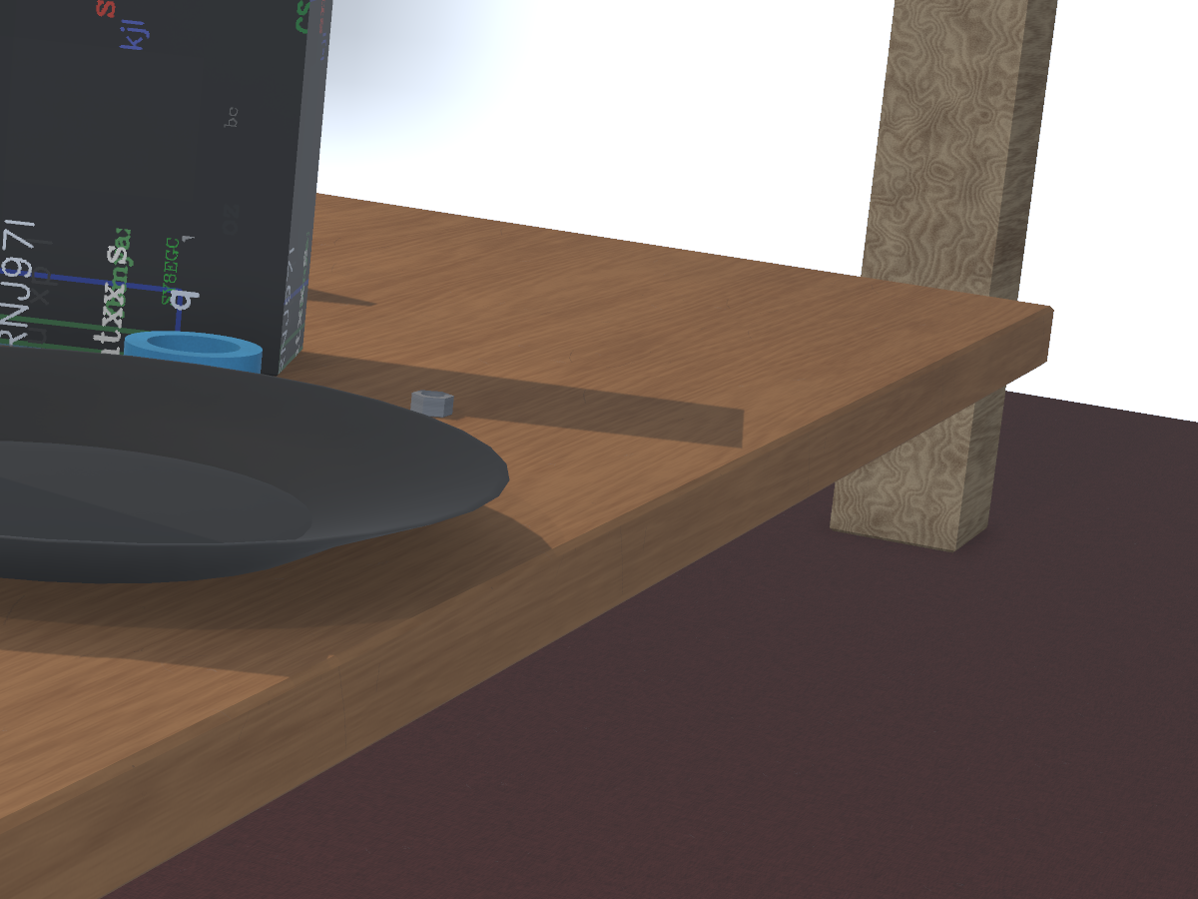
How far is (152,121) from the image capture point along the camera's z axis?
42.59 inches

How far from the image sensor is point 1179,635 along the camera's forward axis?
12.274 ft

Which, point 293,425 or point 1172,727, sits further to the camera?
point 1172,727

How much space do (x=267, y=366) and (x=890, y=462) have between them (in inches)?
118.90

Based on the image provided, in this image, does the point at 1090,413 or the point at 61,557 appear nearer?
the point at 61,557

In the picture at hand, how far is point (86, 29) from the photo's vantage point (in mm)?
1077

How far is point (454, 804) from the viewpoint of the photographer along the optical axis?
2.802m

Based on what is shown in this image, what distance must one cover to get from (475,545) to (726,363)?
1.225 ft

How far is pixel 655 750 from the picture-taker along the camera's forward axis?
3.035m

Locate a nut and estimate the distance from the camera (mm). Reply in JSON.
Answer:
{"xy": [432, 403], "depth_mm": 1053}

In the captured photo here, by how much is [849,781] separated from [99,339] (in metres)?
1.986

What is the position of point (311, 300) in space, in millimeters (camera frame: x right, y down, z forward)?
(-121, -63, 1276)

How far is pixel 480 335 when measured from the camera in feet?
4.050

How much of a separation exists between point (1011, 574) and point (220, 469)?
10.266 ft

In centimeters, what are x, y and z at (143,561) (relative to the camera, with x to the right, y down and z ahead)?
(-11.5, 2.8, 76.4)

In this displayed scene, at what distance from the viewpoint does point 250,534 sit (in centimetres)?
84.0

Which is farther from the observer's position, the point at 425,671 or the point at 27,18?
the point at 27,18

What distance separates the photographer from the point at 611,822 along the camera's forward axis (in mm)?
2799
